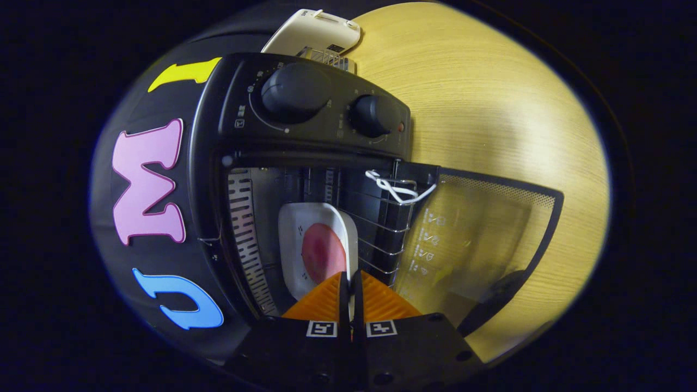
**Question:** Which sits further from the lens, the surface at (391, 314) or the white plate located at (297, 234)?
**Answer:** The white plate located at (297, 234), I'd say.

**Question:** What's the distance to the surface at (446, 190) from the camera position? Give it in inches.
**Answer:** That's 5.9 in.

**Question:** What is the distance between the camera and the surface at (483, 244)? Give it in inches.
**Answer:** 4.9 in.

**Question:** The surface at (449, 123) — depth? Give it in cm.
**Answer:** Approximately 14.4 cm.

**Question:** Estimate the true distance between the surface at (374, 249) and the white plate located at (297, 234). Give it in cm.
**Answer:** It comes to 10.2 cm.

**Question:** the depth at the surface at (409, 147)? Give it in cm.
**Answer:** Approximately 17.3 cm.

